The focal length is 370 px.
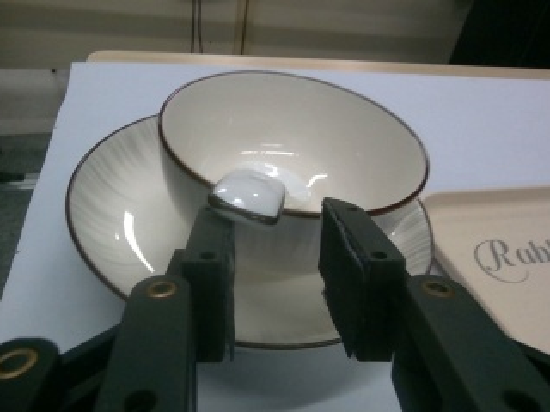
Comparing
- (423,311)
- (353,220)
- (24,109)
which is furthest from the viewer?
(24,109)

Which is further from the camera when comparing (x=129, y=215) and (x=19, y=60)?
(x=19, y=60)

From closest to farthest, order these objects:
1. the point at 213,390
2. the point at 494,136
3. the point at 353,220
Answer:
the point at 353,220 < the point at 213,390 < the point at 494,136

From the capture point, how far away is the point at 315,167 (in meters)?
0.211

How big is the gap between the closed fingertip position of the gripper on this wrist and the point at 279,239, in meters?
0.004

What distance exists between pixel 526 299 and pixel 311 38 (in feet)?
4.917

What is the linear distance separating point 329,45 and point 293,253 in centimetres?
159.9

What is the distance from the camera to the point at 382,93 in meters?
0.407

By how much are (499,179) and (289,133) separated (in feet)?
0.639

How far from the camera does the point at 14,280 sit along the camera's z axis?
166mm

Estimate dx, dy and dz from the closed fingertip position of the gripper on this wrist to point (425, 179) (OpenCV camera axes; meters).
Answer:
(0.059, -0.018, 0.038)

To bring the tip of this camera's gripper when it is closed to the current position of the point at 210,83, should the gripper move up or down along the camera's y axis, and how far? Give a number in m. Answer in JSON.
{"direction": "up", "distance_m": 0.070}

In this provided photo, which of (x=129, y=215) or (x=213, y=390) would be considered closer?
(x=213, y=390)

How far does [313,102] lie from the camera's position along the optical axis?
0.678 ft

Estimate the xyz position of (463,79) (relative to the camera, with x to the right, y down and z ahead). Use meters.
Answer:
(0.232, -0.157, 0.481)

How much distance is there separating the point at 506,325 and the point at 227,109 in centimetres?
17.6

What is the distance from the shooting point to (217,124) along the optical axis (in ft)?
0.623

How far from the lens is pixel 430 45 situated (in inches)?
66.69

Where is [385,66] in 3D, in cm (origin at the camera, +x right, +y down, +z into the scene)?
(15.7, -20.0, 54.7)

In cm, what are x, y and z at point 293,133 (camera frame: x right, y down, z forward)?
(1.0, -4.1, 21.0)

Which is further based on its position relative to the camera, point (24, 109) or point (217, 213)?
point (24, 109)

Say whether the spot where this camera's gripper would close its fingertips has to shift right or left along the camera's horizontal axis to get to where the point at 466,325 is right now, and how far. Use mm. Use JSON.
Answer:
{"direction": "right", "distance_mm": 31}

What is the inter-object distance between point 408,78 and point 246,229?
0.417m

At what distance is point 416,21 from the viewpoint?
5.261ft

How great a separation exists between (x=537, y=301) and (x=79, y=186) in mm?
244

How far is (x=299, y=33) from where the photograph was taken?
1.491 m

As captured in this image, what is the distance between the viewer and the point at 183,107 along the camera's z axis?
0.567 feet
